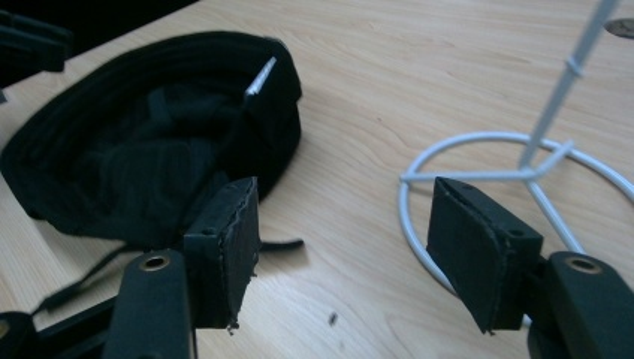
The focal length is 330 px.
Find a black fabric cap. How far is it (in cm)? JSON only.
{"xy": [126, 153], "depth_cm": 23.4}
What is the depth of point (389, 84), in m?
0.29
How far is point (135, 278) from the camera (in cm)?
6.1
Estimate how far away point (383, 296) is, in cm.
16.5
